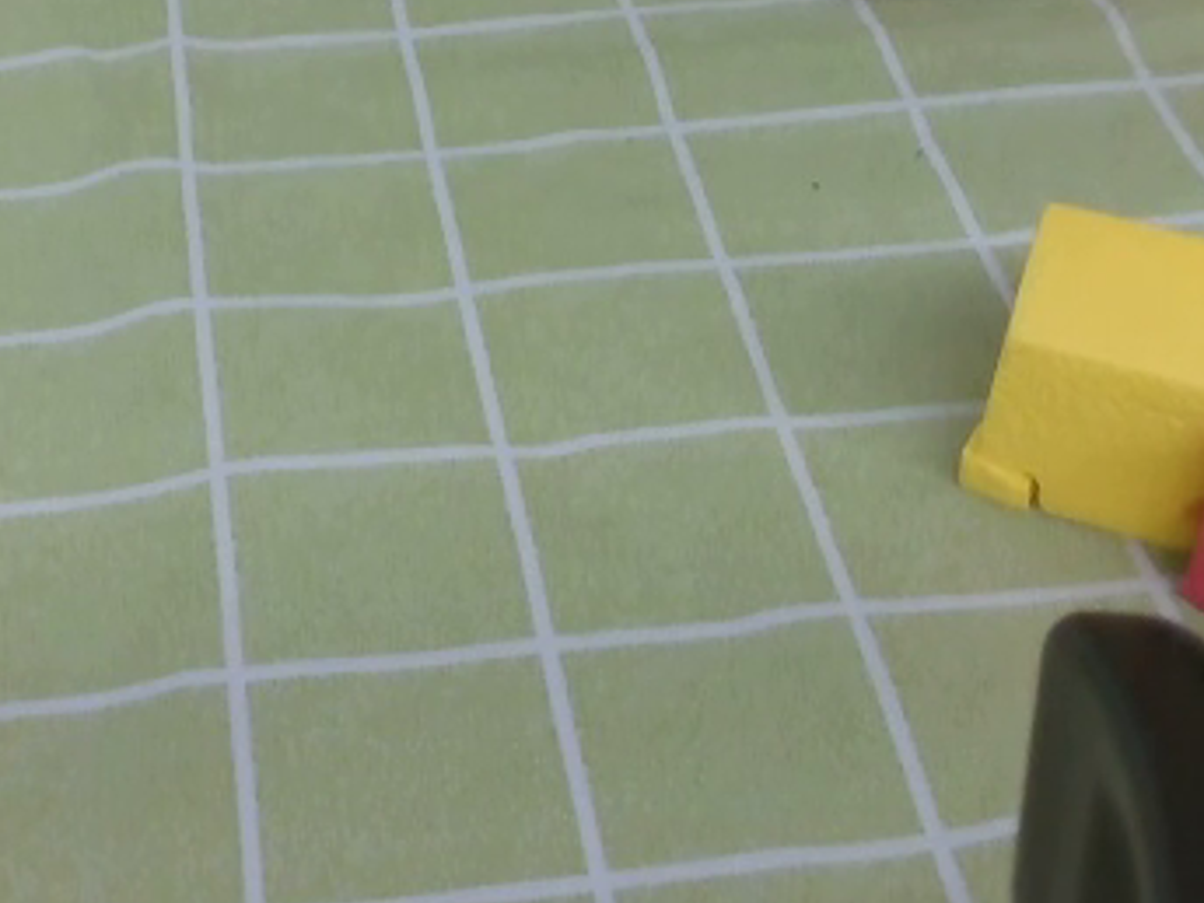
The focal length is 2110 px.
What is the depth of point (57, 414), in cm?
38.3
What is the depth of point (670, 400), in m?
0.38
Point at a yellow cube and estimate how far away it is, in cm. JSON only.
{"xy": [1121, 386], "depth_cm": 33.9}
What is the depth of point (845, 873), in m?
0.31
